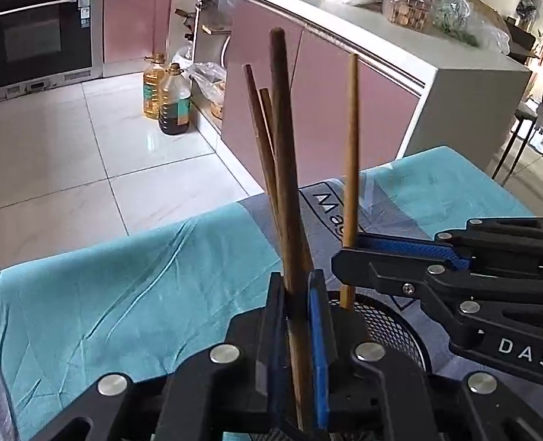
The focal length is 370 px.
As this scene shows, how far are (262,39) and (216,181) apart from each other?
644 mm

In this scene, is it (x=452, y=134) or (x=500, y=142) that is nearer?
(x=452, y=134)

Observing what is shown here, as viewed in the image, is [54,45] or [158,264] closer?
[158,264]

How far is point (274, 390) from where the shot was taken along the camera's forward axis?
0.243 feet

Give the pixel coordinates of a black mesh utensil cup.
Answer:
(387, 327)

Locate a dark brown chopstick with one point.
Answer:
[283, 173]

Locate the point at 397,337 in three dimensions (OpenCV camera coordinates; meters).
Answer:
(0.065, 0.063, 0.179)

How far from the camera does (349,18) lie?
2.435 ft

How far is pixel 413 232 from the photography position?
37.1 cm

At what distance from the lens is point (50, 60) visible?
172.5cm

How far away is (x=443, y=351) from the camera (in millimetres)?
269

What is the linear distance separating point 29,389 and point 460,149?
3.179 ft

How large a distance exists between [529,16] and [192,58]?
20.111 ft

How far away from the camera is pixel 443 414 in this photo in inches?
2.56

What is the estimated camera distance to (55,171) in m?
1.377

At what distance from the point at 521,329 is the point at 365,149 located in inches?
29.94

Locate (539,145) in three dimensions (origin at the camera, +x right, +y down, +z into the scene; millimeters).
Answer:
(2999, -781, 3231)

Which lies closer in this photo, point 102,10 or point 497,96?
point 497,96

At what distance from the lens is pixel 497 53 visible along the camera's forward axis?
86.7 cm

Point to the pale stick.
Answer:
(351, 155)
